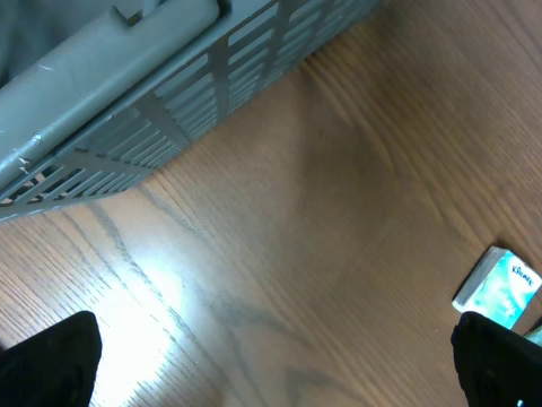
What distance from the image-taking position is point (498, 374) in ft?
0.238

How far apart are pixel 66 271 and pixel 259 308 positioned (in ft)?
0.599

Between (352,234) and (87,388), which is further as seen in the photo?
(352,234)

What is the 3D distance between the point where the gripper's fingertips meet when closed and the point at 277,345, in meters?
0.279

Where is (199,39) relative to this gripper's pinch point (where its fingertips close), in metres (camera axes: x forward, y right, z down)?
(0.027, -0.024, -0.089)

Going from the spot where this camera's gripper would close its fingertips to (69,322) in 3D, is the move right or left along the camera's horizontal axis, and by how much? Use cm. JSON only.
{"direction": "left", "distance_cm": 4.8}

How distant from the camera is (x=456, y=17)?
376 millimetres

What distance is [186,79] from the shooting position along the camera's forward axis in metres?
0.153

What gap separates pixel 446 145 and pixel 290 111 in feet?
0.536

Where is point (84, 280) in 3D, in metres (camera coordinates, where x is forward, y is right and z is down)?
(0.339, -0.173, 0.072)

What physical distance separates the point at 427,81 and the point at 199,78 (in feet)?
0.955

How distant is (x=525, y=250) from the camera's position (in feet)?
1.239

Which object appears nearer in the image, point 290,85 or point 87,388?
point 87,388

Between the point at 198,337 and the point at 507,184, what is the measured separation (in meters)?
0.349

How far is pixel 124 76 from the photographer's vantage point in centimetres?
11.1

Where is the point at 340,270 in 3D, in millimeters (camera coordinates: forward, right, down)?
(360, 68, 66)

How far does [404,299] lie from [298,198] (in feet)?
0.483

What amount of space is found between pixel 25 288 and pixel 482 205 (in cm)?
45.2

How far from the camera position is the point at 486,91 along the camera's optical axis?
0.377m

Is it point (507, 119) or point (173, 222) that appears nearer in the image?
point (173, 222)

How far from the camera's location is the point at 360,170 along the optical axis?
0.364 metres

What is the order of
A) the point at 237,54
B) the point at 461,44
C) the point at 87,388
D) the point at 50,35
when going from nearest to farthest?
the point at 87,388
the point at 237,54
the point at 50,35
the point at 461,44

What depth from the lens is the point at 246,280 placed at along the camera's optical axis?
35.2 cm

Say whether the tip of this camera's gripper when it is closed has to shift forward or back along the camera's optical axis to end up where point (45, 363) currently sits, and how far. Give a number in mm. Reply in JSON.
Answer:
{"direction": "back", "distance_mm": 17}

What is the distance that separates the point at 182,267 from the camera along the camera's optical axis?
1.139ft

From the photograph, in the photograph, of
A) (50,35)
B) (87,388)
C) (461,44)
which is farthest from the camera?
(461,44)

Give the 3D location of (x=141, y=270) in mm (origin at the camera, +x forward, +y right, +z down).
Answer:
(344, -121, 63)
